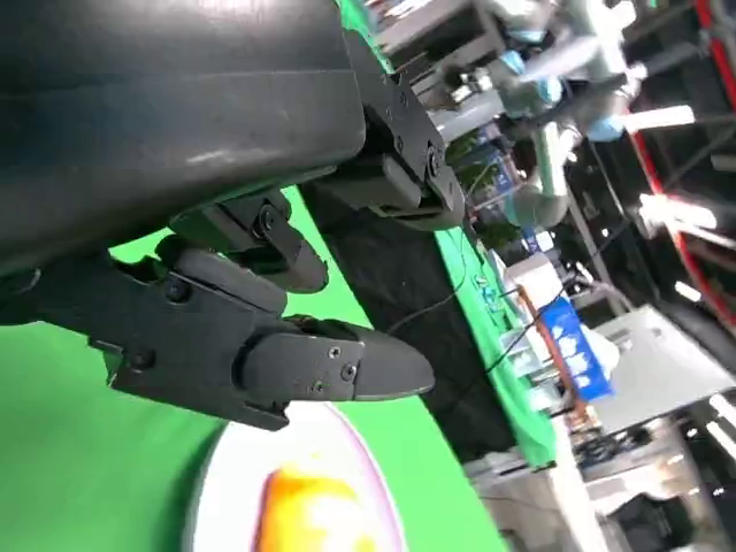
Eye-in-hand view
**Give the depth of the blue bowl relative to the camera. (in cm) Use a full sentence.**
I'd need a view that shows the blue bowl, and this one doesn't.

**Can you tell if the surface at (520, 113) is more than 90 centimeters away from the camera? (Y/N)**
Y

**Locate the plate with one point.**
(224, 489)

